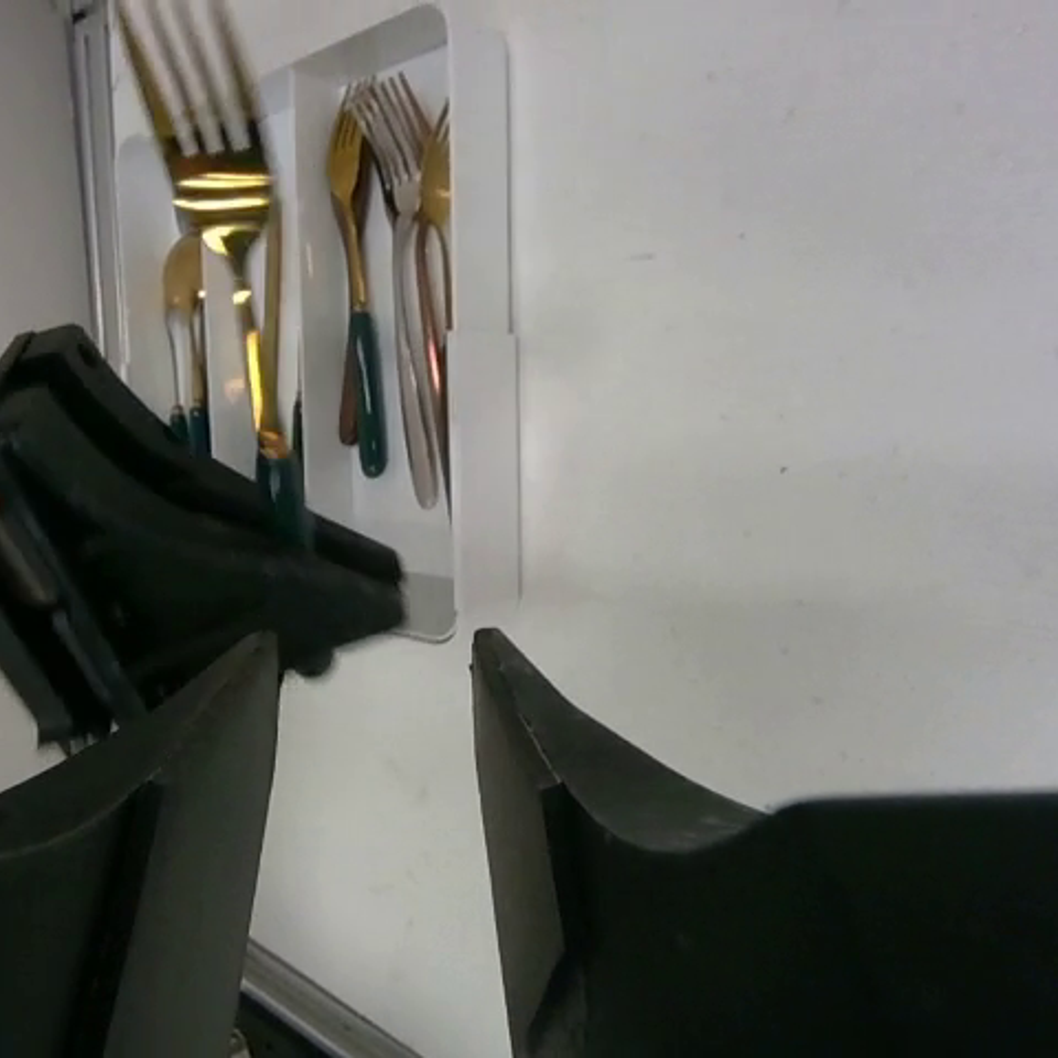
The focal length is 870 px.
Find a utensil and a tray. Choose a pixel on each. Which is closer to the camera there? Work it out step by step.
Utensil: pixel (349, 177), depth ~ 41.2 cm
Tray: pixel (457, 549), depth ~ 36.4 cm
Compare the depths: 36.4 < 41.2
Closer to the camera: tray
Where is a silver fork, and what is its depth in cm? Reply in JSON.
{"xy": [393, 126], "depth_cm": 39.7}
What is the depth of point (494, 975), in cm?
43.5
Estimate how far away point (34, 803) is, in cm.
7.8
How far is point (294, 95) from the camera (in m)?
0.414
